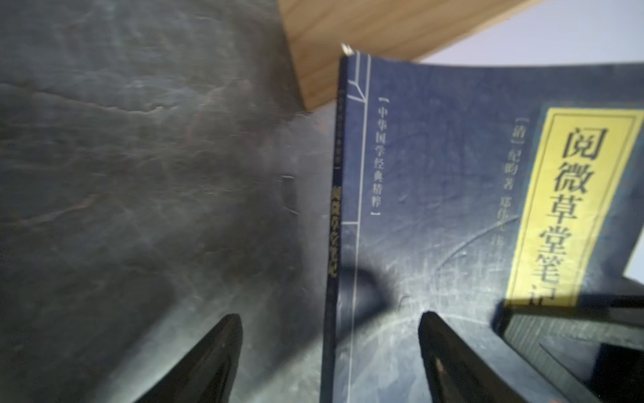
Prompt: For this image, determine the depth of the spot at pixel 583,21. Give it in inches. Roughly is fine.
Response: Roughly 14 in.

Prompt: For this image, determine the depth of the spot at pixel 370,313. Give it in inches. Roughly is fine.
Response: Roughly 4 in.

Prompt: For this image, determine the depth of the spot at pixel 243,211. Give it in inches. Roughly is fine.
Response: Roughly 6 in.

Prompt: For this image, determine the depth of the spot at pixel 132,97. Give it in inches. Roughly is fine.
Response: Roughly 4 in.

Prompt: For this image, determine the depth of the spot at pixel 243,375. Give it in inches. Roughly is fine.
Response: Roughly 5 in.

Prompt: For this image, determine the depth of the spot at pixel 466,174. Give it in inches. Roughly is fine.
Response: Roughly 4 in.

